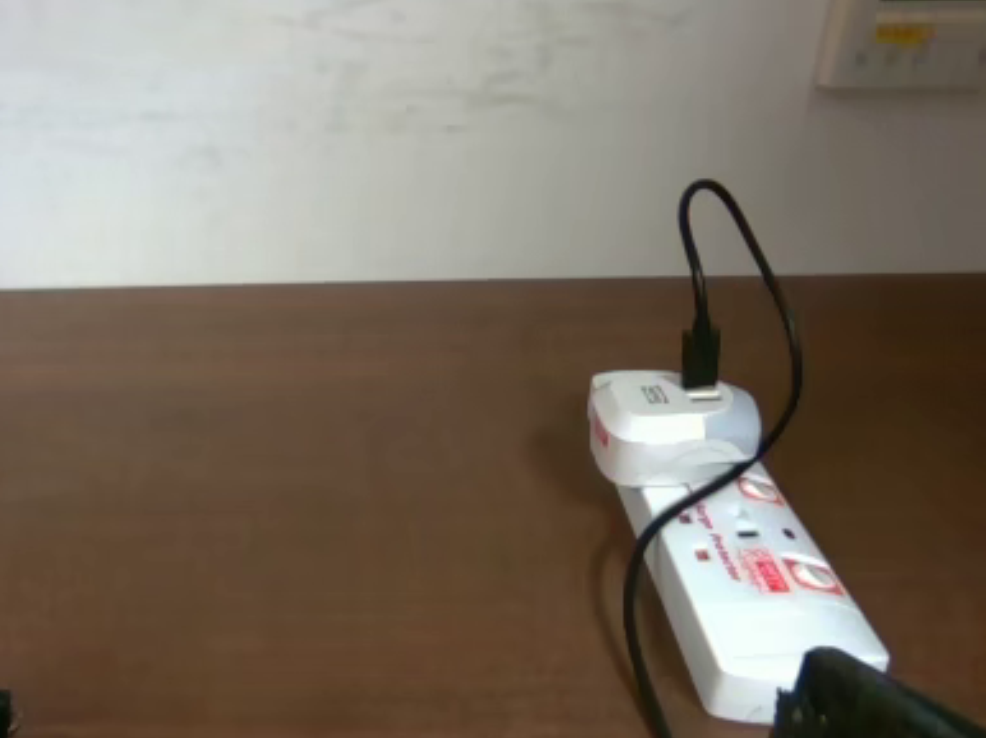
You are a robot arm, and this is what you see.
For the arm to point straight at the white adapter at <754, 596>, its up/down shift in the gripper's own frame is 128 millimeters down.
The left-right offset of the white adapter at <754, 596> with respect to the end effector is 130 millimeters to the right.
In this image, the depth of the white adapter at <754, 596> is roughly 304 millimeters.
